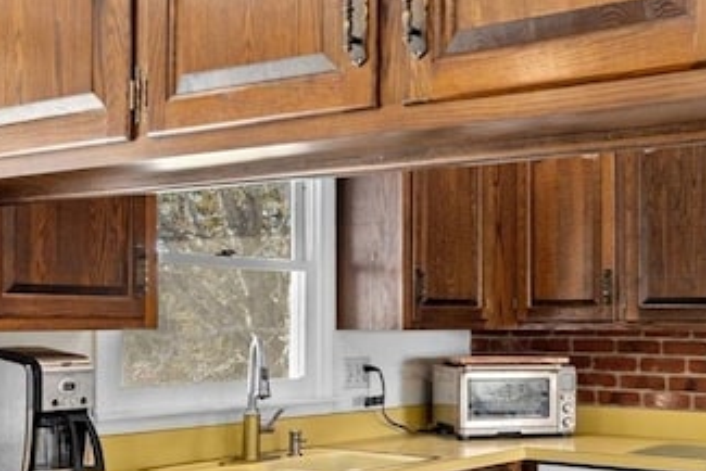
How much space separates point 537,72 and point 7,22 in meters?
1.13

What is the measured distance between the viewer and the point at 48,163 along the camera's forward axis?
6.98 feet

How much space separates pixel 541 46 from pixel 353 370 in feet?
8.64

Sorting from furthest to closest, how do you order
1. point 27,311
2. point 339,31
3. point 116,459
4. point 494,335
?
1. point 494,335
2. point 116,459
3. point 27,311
4. point 339,31

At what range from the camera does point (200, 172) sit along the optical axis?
2.15 metres

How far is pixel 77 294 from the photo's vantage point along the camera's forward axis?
2796 millimetres

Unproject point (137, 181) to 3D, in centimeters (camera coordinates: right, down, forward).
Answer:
(-42, -10, 229)

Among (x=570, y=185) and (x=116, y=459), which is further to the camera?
(x=570, y=185)

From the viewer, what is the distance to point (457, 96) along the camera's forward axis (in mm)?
1611

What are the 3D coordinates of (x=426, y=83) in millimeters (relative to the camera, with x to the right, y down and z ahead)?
(104, -212, 1638)

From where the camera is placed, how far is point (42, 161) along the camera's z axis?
7.01 ft

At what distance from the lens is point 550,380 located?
13.7 feet

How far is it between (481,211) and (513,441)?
32.3 inches

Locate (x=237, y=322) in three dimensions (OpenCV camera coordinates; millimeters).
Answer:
(-368, 279, 3727)

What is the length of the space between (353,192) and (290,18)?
88.4 inches

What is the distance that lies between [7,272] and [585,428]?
8.12 ft

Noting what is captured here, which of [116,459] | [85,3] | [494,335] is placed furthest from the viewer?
[494,335]

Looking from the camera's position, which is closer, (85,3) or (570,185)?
(85,3)

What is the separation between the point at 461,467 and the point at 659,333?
118cm

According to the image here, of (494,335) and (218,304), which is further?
(494,335)

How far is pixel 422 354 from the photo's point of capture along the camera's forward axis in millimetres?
4387

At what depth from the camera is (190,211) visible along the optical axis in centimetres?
357

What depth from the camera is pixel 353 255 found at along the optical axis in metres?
4.01
